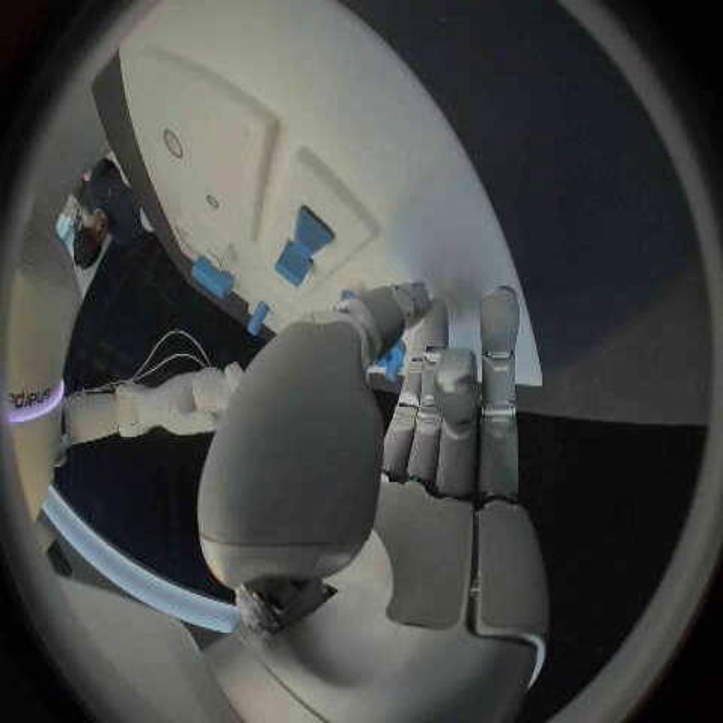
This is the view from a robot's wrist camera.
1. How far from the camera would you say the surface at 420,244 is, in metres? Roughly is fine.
0.10 metres
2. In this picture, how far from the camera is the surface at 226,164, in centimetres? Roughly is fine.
9 centimetres
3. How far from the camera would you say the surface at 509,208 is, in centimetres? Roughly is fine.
6 centimetres
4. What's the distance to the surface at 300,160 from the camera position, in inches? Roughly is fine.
3 inches
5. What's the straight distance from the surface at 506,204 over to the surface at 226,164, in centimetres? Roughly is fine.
15 centimetres
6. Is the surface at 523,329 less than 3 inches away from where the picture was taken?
No
